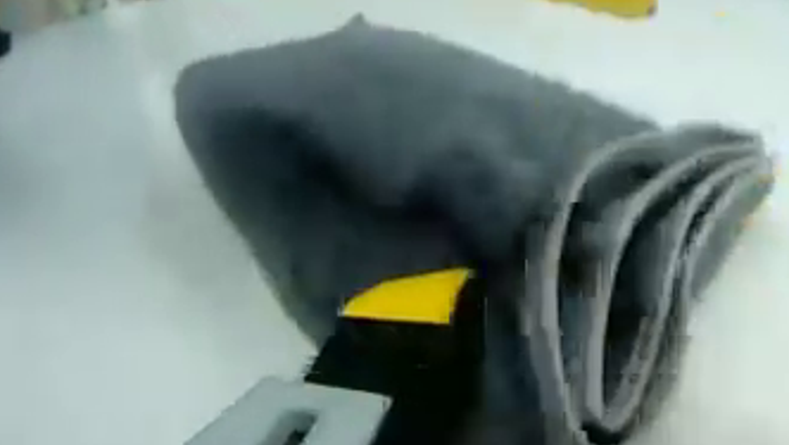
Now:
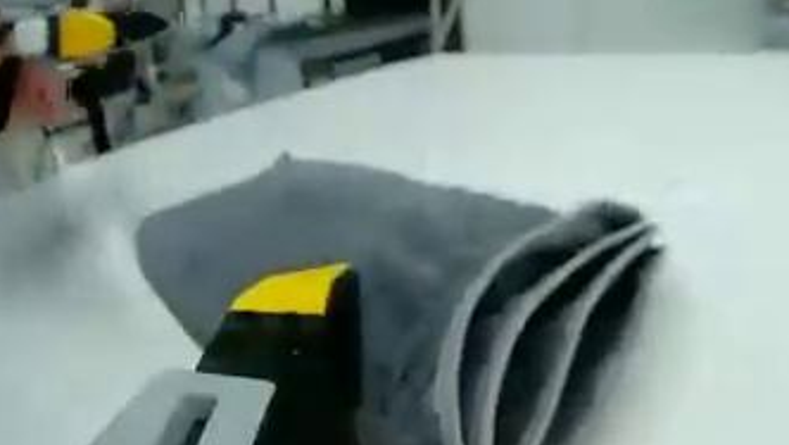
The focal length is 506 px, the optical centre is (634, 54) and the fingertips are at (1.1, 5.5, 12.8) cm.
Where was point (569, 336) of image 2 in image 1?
[667, 259]
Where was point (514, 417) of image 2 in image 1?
[617, 348]
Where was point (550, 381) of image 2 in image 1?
[651, 307]
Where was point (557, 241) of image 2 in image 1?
[658, 157]
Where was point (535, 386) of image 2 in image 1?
[637, 312]
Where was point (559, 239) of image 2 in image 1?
[661, 155]
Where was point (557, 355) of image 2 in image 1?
[657, 279]
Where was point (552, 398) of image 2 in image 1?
[655, 327]
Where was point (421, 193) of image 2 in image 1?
[513, 81]
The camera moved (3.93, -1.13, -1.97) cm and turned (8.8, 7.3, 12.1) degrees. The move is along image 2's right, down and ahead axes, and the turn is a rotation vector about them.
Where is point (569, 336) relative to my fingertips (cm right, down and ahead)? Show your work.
Match in image 1: (667, 259)
Lens distortion: too large to triangulate
Depth by eye ≈ 16.6 cm
Right of the camera ≈ -2.4 cm
Down from the camera ≈ 10.5 cm
From the fingertips = (right, down, depth) - fingertips = (-2.4, 10.5, 16.6) - (1.1, 5.5, 12.8) = (-3.5, 5.0, 3.8) cm
Between the fingers? no
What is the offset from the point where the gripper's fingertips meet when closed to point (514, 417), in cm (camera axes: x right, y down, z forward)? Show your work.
Match in image 1: (617, 348)
Lens distortion: too large to triangulate
Depth by eye ≈ 13.3 cm
Right of the camera ≈ -4.0 cm
Down from the camera ≈ 12.1 cm
From the fingertips = (right, down, depth) - fingertips = (-4.0, 12.1, 13.3) - (1.1, 5.5, 12.8) = (-5.1, 6.6, 0.5) cm
Between the fingers? no
